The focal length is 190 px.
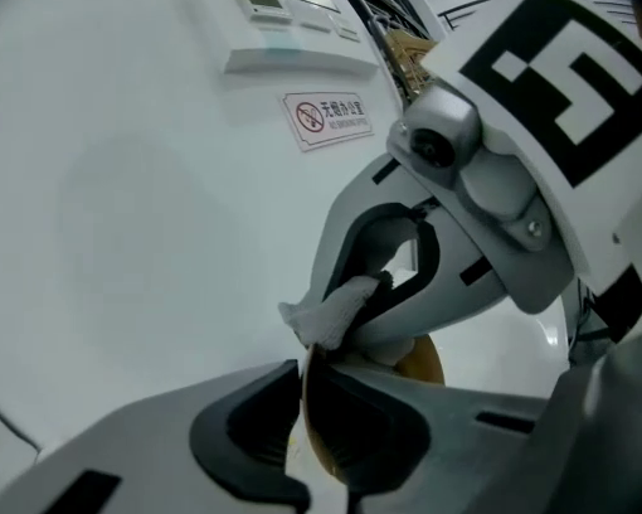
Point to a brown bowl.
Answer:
[320,449]

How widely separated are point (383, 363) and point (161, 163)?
317mm

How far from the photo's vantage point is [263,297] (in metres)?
0.28

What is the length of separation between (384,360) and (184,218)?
0.26m

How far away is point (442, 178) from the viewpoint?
88 mm

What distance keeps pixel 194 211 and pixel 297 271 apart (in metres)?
0.18

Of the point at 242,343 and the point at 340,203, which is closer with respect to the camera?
the point at 340,203

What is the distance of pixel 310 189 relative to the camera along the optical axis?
12.99 inches

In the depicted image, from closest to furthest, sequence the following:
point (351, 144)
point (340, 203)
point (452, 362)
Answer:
point (340, 203) → point (351, 144) → point (452, 362)

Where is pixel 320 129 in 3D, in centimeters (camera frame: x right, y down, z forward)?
(0.3, -25.2, 34.0)

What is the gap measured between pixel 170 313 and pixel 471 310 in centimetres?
29.5

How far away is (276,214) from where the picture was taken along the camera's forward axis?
0.949 feet

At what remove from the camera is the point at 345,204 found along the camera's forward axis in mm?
121

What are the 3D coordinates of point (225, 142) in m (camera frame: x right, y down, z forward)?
(-0.132, -0.166, 0.232)

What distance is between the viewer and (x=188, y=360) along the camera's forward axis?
8.04 inches

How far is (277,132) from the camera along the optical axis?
0.28m

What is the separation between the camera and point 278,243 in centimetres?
29.4

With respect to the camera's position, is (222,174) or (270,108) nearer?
(222,174)
